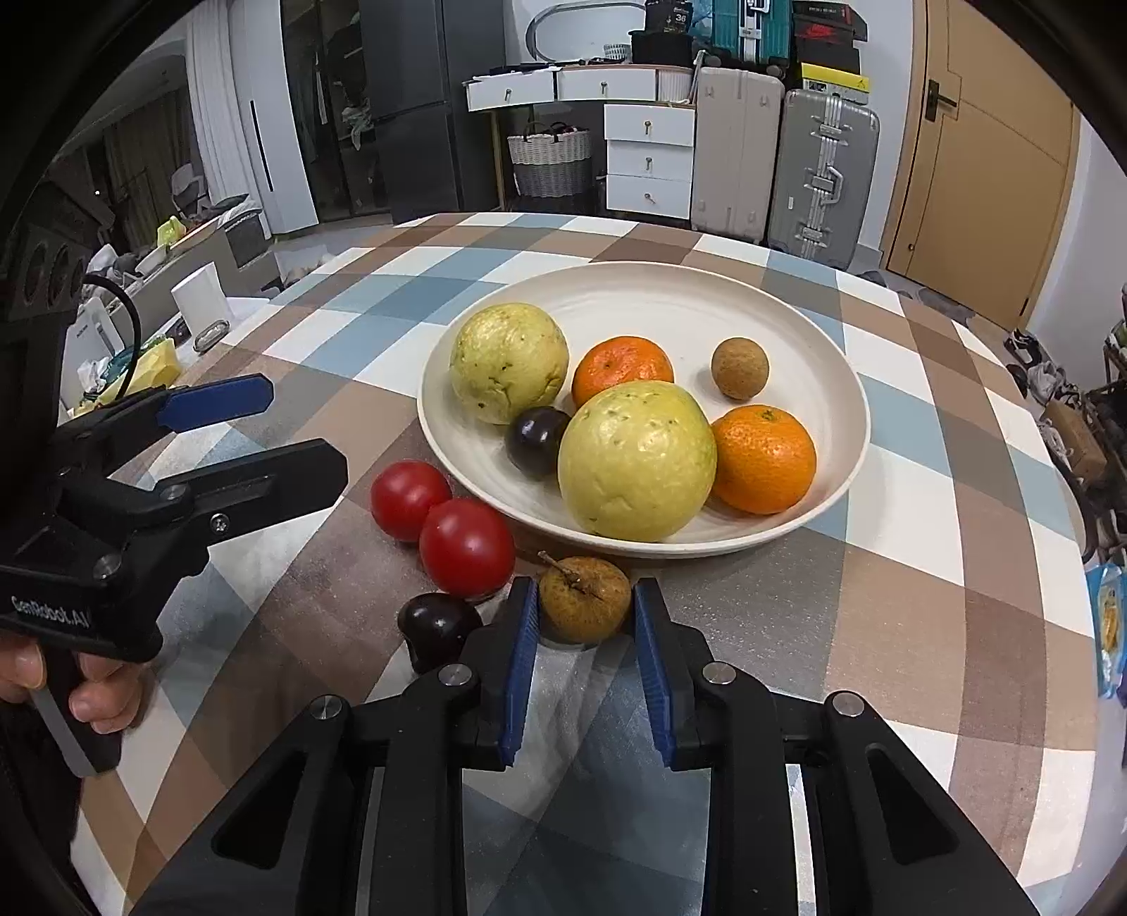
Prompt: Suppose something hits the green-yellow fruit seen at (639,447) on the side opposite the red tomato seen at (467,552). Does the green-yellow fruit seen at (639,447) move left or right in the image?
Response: Left

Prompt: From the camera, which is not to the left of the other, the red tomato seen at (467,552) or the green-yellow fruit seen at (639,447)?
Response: The green-yellow fruit

